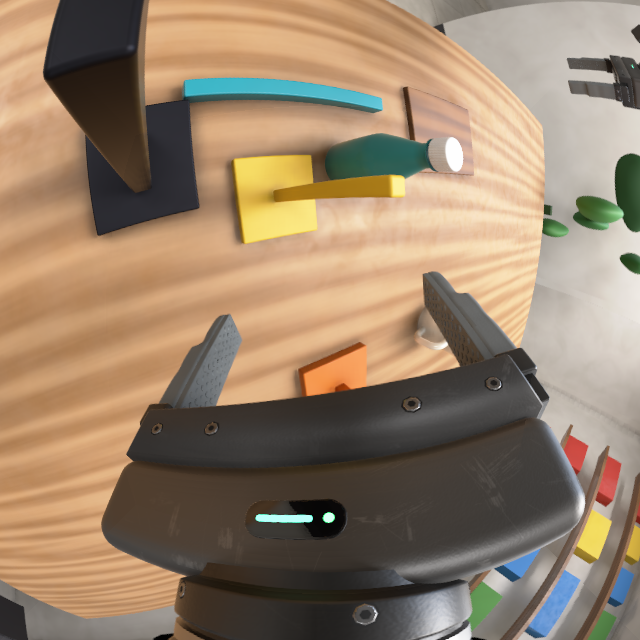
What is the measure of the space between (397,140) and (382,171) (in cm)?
3.1

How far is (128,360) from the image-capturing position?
0.702ft

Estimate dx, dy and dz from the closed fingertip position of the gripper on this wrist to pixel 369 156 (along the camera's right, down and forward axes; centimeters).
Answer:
(3.9, -13.4, 5.1)

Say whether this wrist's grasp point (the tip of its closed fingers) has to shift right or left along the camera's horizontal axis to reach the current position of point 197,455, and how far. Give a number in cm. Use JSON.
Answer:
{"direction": "left", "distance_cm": 3.4}

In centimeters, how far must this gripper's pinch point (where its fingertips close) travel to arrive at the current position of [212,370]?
7.0

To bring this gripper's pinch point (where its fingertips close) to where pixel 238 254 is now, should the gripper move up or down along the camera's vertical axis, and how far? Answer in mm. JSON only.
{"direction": "up", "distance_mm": 55}

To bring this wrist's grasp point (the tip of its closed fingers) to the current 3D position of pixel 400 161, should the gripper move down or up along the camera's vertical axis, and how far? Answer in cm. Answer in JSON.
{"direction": "up", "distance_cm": 12.3}

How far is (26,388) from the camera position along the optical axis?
15.0 centimetres

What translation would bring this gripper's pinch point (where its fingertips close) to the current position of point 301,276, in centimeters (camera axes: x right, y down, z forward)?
(-2.3, -4.0, 13.8)

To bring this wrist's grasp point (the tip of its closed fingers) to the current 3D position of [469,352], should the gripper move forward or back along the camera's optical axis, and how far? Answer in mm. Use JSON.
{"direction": "back", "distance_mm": 64}

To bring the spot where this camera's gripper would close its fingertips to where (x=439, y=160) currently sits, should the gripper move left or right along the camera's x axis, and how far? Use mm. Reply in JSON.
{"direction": "right", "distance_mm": 84}

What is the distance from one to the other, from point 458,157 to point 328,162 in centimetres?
13.4

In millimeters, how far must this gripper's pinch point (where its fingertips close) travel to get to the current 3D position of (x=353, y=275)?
188

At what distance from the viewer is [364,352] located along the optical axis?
14.46 inches

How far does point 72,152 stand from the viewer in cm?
12.5

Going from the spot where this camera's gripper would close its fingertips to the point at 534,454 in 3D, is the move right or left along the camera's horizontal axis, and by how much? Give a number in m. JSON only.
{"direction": "right", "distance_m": 0.037}

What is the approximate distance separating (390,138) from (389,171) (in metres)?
0.03

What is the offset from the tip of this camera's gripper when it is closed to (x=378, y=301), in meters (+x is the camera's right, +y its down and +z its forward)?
(0.077, -0.019, 0.218)

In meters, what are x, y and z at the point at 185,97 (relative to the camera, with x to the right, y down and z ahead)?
(-0.109, -0.181, 0.150)

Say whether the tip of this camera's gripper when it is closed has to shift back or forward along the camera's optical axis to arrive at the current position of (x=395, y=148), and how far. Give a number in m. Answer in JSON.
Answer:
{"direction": "forward", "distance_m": 0.035}
